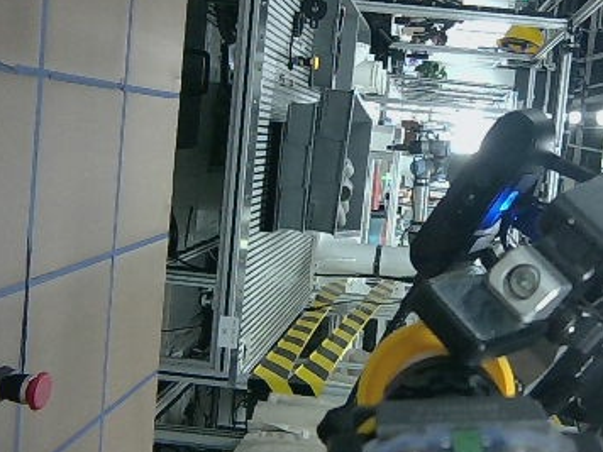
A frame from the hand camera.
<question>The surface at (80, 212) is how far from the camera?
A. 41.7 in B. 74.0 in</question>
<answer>A</answer>
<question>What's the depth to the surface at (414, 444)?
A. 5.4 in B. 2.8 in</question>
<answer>A</answer>
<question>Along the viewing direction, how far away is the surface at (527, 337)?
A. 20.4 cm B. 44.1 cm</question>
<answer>A</answer>
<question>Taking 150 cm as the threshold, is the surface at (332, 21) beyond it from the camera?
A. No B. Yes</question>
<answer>B</answer>
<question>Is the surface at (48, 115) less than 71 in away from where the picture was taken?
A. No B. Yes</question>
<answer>B</answer>
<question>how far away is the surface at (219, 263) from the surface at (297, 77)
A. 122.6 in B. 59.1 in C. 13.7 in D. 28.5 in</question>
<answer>D</answer>
